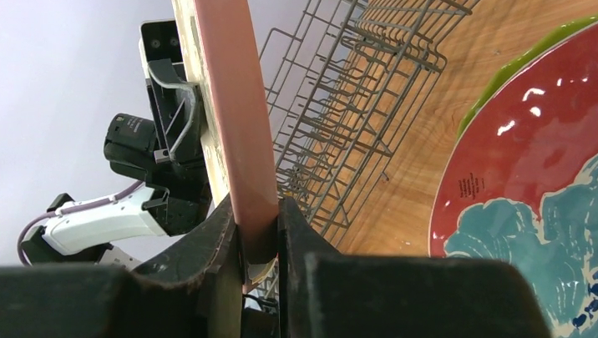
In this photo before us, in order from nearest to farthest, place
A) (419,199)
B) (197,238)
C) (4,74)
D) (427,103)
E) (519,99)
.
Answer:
(197,238)
(519,99)
(419,199)
(427,103)
(4,74)

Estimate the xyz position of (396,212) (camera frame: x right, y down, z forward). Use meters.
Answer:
(0.121, 0.054, 0.458)

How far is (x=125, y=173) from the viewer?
1.345 feet

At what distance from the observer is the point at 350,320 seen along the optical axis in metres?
0.031

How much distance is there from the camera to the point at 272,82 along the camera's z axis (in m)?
0.923

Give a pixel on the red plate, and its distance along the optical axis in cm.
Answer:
(546, 166), 23.4 cm

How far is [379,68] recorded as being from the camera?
0.671 m

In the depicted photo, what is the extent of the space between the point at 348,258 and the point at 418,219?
40.3 centimetres

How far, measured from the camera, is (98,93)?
82.9cm

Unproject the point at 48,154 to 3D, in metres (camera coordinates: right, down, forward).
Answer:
(-0.604, -0.034, 0.823)

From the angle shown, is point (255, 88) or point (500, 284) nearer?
point (500, 284)

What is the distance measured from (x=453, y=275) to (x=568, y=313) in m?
0.209

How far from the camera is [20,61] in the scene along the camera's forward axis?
78.2cm

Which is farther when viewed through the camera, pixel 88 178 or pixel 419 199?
pixel 88 178

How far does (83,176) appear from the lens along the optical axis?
0.847 m

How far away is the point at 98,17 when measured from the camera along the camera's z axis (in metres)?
0.808

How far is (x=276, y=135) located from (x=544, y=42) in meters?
0.723

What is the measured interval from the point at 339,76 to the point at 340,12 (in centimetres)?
20.9
